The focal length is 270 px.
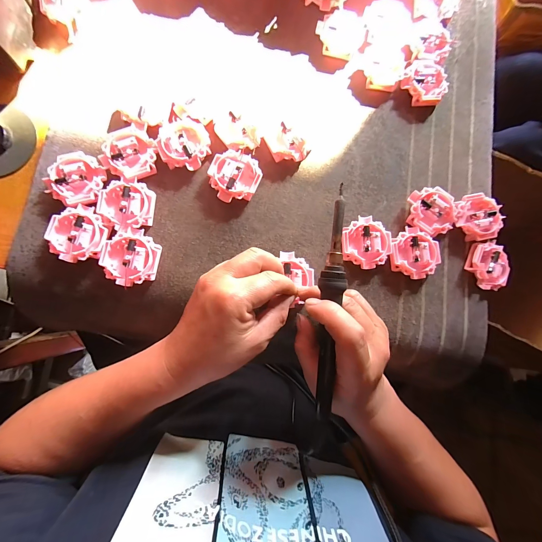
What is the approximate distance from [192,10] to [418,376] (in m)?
0.507

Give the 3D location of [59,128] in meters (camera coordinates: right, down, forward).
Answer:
(-0.225, -0.152, 0.282)

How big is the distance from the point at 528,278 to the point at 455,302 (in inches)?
23.02

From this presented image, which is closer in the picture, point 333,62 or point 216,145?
point 216,145

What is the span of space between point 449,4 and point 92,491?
2.078 feet

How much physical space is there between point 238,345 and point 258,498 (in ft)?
0.475

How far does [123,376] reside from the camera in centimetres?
22.6

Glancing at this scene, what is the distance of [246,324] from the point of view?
0.208 m

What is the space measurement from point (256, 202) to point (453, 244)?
22.7 centimetres

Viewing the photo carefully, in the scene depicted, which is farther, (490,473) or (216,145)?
(490,473)

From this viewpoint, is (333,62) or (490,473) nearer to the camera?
(333,62)

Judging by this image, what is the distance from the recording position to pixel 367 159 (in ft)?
1.011

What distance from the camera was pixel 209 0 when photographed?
1.046ft

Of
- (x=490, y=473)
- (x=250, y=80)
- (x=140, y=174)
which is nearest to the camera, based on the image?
(x=140, y=174)

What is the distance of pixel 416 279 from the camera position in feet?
0.940

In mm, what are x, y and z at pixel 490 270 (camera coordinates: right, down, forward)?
(242, -1, 292)

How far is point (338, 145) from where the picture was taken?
0.997 ft

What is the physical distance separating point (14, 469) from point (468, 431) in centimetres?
122.2

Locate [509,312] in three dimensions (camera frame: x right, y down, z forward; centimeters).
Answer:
(61.6, 10.8, 68.5)

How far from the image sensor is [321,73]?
31.6 centimetres

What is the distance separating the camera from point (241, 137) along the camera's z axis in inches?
11.28

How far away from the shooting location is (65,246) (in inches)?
10.16

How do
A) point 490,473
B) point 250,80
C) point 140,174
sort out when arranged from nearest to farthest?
point 140,174, point 250,80, point 490,473
